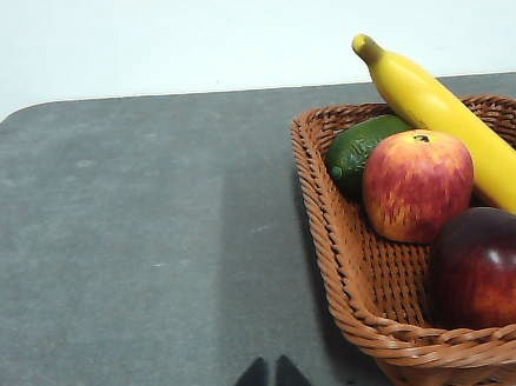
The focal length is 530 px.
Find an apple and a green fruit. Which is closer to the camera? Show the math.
Apple: pixel (419, 170), depth ≈ 32.1 cm
Green fruit: pixel (351, 146), depth ≈ 39.1 cm
Compare the depths: 32.1 < 39.1
Answer: apple
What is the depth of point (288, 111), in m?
0.638
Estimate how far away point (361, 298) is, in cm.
23.5
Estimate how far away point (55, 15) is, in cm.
64.3
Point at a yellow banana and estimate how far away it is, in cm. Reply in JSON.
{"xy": [511, 185], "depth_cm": 35.0}
